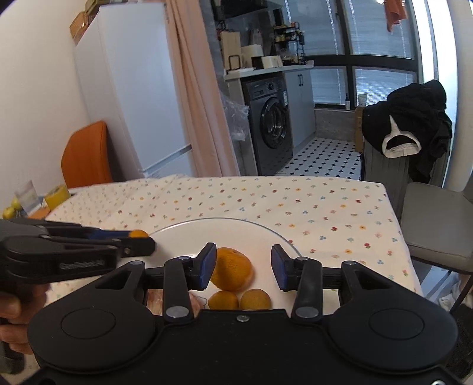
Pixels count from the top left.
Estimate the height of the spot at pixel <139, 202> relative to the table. 0.0 centimetres
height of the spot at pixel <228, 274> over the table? 3.9 centimetres
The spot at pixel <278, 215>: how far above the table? 0.0 centimetres
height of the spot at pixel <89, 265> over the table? 10.6 centimetres
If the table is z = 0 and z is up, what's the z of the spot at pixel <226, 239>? 3.0 centimetres
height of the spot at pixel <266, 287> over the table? 2.5 centimetres
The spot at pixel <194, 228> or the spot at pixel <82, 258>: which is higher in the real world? the spot at pixel <82, 258>
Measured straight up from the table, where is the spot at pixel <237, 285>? 3.0 centimetres
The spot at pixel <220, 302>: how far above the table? 2.7 centimetres
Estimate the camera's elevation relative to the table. 18.4 centimetres
